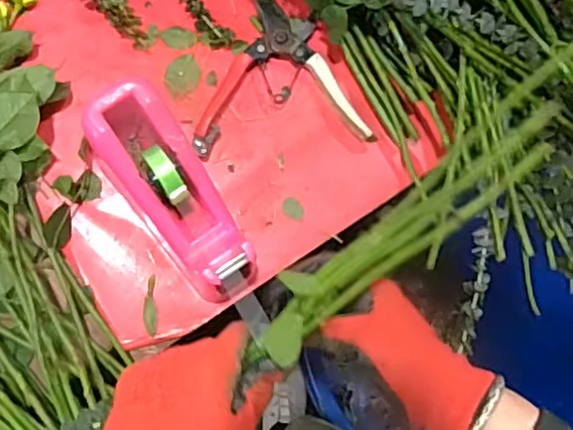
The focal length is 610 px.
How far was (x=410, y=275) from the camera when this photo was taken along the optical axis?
1285 millimetres

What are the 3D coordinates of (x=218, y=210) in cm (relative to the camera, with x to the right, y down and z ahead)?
(-5.9, -0.4, 52.9)

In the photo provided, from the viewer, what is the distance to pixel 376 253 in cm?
39.1

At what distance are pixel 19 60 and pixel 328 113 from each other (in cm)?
30.9

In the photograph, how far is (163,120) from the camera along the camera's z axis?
507mm

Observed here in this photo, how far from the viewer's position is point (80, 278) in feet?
1.872

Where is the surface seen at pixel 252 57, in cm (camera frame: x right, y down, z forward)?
(-3.4, -15.8, 60.9)

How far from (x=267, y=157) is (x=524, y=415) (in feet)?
1.096

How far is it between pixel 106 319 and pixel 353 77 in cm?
34.7

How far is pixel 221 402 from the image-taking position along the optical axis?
365 millimetres

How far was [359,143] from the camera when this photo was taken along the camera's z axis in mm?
624

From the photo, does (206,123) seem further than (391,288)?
Yes

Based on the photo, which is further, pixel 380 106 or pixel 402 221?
pixel 380 106

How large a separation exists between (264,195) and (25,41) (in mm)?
273

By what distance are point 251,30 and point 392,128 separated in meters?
0.178

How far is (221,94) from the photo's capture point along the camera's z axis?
603 mm

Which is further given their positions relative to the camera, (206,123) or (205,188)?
(206,123)

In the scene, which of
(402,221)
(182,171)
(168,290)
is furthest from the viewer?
(168,290)

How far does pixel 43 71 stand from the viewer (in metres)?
0.549

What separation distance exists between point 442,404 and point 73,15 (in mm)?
494

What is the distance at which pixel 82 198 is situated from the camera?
57.8 cm

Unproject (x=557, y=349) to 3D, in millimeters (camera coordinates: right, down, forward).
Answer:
(408, 202, 954)

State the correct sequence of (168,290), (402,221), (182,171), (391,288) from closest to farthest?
(402,221) → (391,288) → (182,171) → (168,290)
